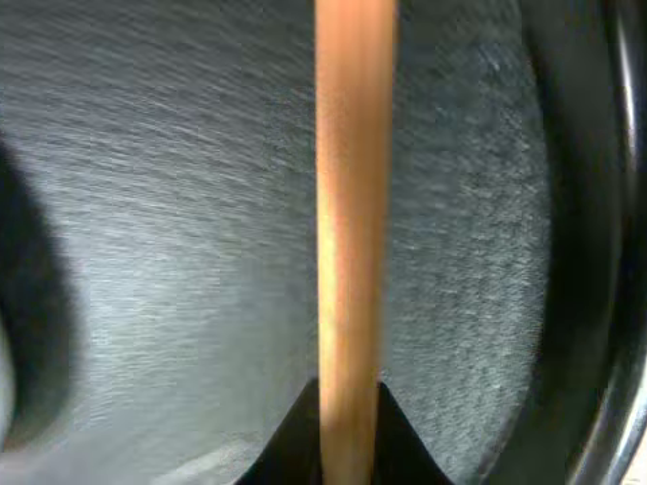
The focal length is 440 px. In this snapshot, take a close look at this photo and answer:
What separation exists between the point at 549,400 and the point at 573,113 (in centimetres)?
6.8

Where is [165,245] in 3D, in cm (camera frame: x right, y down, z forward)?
(-4.1, 0.1, 11.6)

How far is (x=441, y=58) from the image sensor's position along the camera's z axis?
8.1cm

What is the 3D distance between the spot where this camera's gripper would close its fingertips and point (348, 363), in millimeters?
36

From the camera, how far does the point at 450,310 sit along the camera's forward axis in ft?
0.334

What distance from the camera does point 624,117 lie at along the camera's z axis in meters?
0.074

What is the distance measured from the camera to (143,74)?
0.324 ft

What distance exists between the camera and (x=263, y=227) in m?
0.106

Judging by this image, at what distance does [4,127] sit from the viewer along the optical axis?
11.4 centimetres

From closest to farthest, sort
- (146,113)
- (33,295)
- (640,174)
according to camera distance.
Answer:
(640,174) < (146,113) < (33,295)

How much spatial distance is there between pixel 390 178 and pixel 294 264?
0.106 ft

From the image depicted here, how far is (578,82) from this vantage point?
0.257 ft

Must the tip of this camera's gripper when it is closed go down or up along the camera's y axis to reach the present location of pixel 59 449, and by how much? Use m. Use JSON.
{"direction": "down", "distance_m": 0.043}

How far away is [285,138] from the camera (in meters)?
0.096

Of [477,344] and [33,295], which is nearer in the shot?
[477,344]

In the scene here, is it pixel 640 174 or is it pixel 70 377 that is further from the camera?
pixel 70 377

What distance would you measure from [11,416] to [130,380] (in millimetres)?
63

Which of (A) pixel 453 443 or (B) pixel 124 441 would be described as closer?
(A) pixel 453 443

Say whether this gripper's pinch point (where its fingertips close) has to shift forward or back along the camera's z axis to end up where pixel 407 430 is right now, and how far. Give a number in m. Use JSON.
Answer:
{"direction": "back", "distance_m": 0.026}

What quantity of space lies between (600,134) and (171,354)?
0.123m

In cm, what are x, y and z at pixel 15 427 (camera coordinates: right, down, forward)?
(-11.6, 7.0, 16.9)

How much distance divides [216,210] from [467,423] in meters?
0.085

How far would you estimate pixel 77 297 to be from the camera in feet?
0.434

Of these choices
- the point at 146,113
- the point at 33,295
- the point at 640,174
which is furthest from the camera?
the point at 33,295

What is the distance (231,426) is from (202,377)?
0.019 metres

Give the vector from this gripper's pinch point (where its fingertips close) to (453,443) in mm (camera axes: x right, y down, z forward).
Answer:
(31, 20, 22)

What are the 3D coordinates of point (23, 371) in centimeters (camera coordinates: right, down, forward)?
(-10.2, 4.4, 15.4)
